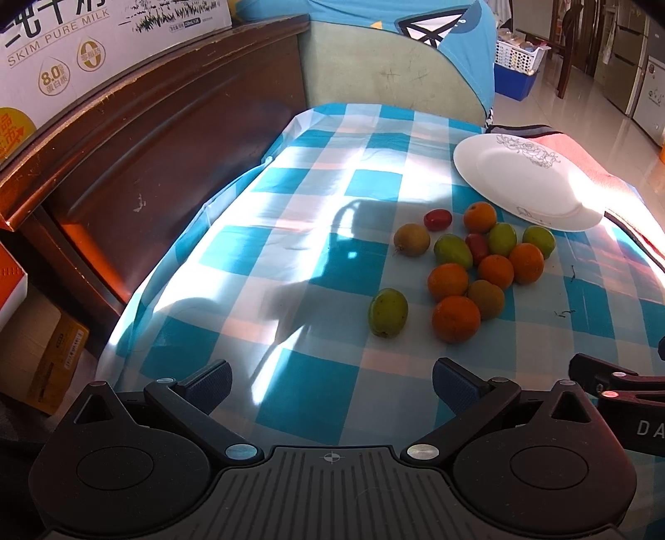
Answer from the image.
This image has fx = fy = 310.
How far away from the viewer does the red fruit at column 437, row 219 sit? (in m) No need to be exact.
0.26 meters
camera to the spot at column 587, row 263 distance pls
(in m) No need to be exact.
0.24 meters
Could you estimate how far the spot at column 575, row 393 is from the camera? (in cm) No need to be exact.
7 centimeters
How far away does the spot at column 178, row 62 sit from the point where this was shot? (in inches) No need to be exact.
7 inches
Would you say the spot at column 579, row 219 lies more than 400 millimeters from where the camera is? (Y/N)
N
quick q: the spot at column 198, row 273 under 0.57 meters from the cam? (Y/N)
Y
